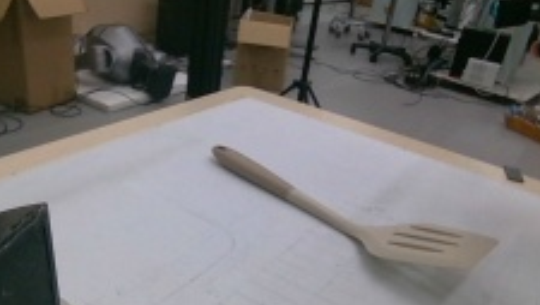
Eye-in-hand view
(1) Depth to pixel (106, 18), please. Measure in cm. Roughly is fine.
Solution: 299 centimeters
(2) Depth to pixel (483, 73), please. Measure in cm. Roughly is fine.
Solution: 340 centimeters
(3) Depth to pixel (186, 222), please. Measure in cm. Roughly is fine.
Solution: 47 centimeters
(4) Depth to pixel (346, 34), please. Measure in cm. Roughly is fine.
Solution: 418 centimeters
